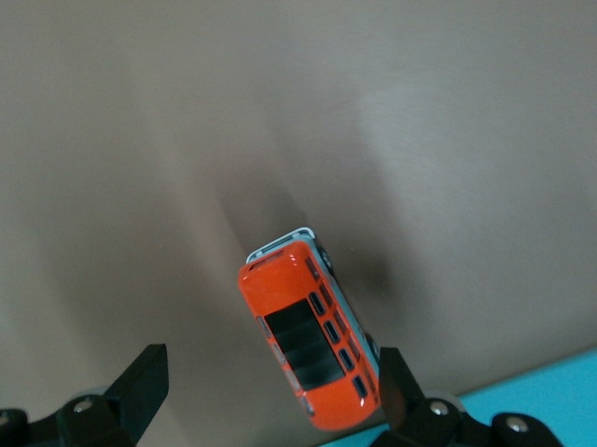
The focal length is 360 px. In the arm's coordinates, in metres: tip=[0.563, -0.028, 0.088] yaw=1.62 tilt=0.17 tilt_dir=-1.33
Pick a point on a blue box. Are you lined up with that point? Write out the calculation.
Blue box: at (560, 392)
Going straight down, the gripper lands at: (287, 332)
Offset right in the picture ≈ 0.167 m
Offset up in the picture ≈ -0.061 m
Picture right, in the arm's axes = (cos(yaw), sin(yaw)) = (cos(1.62), sin(1.62)) = (-0.049, 0.999)
Picture up, in the arm's axes = (-sin(yaw), cos(yaw)) = (-0.999, -0.049)
Move = offset right · picture right + offset up · picture up = 0.167 · (-0.049, 0.999) + (-0.061) · (-0.999, -0.049) = (0.053, 0.170) m
New position = tip + move = (0.563, -0.028) + (0.053, 0.170) = (0.616, 0.142) m
Length of the move = √(0.053² + 0.170²) = 0.178 m
Lined up (within 0.02 m)? 0.178 ≥ 0.02, so no
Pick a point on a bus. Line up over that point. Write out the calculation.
Bus: at (312, 340)
Going straight down, the gripper lands at: (287, 332)
Offset right in the picture ≈ 0.014 m
Offset up in the picture ≈ -0.004 m
Picture right, in the arm's axes = (cos(yaw), sin(yaw)) = (cos(1.62), sin(1.62)) = (-0.049, 0.999)
Picture up, in the arm's axes = (-sin(yaw), cos(yaw)) = (-0.999, -0.049)
Move = offset right · picture right + offset up · picture up = 0.014 · (-0.049, 0.999) + (-0.004) · (-0.999, -0.049) = (0.003, 0.014) m
New position = tip + move = (0.563, -0.028) + (0.003, 0.014) = (0.566, -0.014) m
Length of the move = √(0.003² + 0.014²) = 0.014 m
Lined up before the move (within 0.02 m)? 0.014 < 0.02, so yes
